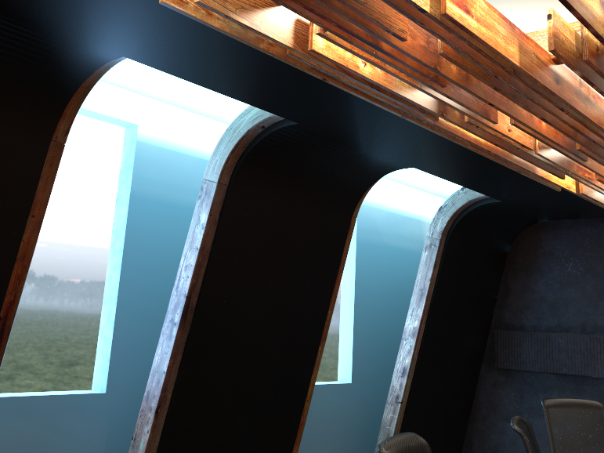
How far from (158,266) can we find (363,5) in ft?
12.9

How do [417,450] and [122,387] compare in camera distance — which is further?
[122,387]

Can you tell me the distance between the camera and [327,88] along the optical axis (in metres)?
4.01

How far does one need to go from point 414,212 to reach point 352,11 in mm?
6853

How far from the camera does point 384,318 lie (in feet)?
28.8

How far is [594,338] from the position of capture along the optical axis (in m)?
8.00

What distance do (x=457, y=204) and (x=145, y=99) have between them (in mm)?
3519

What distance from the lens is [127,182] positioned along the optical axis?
5.96 meters

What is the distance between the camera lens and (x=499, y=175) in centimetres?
608

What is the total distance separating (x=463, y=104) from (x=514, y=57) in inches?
25.7

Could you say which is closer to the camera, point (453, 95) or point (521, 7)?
point (453, 95)

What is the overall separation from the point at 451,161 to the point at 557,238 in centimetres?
338

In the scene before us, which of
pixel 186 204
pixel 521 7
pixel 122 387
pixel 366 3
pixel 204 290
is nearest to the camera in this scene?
pixel 366 3

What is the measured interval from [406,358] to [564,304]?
6.90 feet

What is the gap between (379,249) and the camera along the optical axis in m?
8.77

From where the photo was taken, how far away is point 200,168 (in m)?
6.54

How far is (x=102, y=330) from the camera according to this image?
585 cm

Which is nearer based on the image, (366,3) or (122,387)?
(366,3)

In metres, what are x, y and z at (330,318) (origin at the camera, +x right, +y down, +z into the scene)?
(0.26, 0.83, 6.43)

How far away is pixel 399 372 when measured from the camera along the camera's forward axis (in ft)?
25.2

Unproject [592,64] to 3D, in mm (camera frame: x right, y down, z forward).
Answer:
(1358, -753, 3155)

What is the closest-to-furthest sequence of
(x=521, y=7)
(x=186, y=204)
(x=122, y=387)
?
1. (x=521, y=7)
2. (x=122, y=387)
3. (x=186, y=204)

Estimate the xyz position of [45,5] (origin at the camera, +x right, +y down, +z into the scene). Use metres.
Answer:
(-1.20, -1.02, 3.09)
